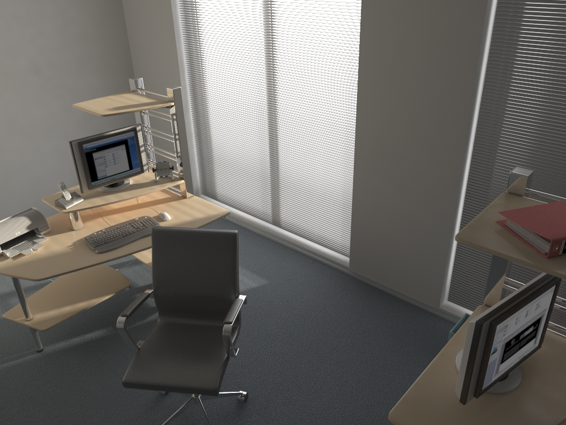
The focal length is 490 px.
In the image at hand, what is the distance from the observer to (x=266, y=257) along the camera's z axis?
4.32 m

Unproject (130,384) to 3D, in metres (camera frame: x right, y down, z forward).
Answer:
(-0.75, 0.85, 2.41)

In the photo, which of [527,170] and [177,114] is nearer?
[527,170]

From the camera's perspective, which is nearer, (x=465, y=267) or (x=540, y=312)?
(x=540, y=312)

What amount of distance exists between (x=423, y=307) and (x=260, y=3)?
2615 mm

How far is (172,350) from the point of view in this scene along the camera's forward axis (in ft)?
8.47

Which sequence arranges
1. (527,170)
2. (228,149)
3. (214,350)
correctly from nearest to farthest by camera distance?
(527,170) → (214,350) → (228,149)

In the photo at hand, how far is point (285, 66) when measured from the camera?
150 inches

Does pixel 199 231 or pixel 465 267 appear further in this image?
pixel 465 267

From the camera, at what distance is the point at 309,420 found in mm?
2815

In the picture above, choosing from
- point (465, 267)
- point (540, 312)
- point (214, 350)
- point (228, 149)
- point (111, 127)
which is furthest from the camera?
point (111, 127)

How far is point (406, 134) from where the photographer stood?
10.6 feet

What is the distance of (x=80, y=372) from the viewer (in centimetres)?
319

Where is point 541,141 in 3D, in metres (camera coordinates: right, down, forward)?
(1.45, -0.40, 2.75)

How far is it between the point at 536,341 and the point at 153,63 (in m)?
4.21

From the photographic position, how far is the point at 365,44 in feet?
10.5

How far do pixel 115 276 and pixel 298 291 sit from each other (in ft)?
4.56

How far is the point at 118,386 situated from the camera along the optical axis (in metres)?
3.07

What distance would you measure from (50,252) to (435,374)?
241cm

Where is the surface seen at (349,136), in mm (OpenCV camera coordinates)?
(491, -561, 3642)

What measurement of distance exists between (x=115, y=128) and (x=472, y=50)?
3736 millimetres

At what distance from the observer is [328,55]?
3.52 metres

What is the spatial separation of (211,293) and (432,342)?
1.61 m
